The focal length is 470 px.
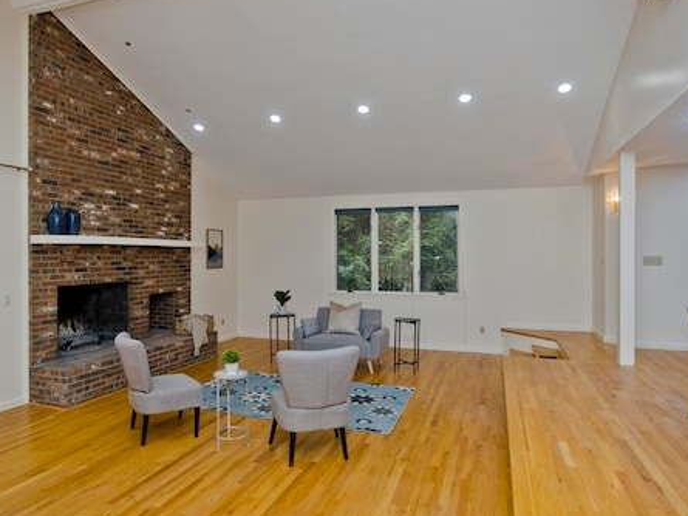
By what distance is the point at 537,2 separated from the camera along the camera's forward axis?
4.06 m

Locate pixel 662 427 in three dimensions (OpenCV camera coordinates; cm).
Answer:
(229, 123, 360)

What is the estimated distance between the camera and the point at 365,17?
429 centimetres

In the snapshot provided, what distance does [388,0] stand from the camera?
13.4ft

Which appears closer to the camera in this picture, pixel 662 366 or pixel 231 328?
pixel 662 366

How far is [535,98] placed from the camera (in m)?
5.19

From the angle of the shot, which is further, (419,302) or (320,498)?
(419,302)

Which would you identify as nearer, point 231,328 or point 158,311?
point 158,311

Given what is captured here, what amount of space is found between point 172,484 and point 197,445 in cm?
63

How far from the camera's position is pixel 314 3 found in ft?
13.8

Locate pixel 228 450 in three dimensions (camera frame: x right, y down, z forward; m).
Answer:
(-0.91, 1.49, 3.60)

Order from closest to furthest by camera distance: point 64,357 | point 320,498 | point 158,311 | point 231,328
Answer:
point 320,498
point 64,357
point 158,311
point 231,328

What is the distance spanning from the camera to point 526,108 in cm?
538

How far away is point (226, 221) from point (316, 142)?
8.77 ft

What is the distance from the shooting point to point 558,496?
2.54 meters

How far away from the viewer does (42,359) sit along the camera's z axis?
15.2ft

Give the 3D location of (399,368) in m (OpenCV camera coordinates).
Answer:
(0.72, 1.46, 6.32)

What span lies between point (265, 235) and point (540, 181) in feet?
14.9

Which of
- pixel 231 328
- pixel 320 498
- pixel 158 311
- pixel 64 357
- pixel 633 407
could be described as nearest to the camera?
pixel 320 498

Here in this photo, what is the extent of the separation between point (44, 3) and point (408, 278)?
591 cm

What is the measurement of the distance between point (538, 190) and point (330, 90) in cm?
373

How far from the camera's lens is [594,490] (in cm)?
261

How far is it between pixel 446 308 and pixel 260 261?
3.34 meters
